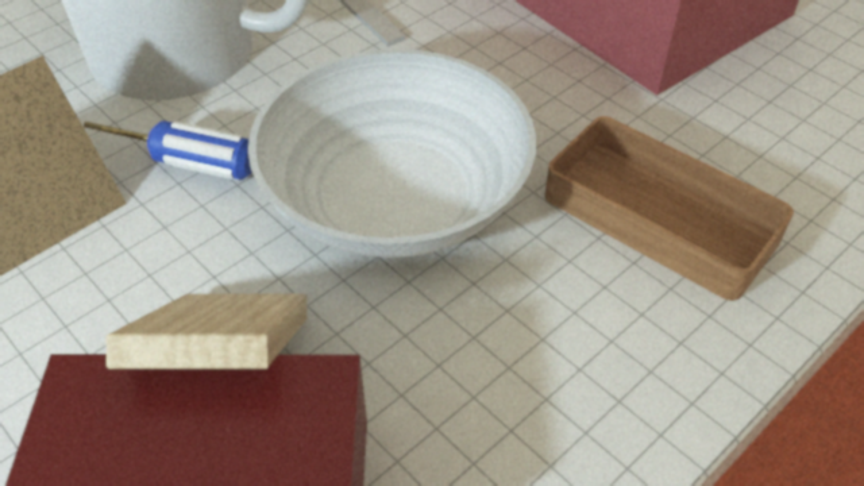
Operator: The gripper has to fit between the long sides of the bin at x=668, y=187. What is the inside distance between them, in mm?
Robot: about 43 mm
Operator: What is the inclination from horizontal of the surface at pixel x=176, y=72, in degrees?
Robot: about 88°
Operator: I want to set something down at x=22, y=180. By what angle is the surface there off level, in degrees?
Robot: about 61°
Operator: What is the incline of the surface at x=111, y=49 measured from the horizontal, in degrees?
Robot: about 88°
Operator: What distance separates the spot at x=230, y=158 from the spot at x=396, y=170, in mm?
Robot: about 74 mm
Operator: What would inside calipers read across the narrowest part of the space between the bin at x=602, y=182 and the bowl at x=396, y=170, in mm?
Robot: about 13 mm
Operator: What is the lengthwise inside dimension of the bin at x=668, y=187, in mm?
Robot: about 92 mm
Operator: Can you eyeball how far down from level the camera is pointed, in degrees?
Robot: about 49°
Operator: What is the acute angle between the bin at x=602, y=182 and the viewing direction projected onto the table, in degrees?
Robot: about 51°
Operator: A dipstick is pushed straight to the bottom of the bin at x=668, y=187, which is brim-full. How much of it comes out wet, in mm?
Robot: about 17 mm
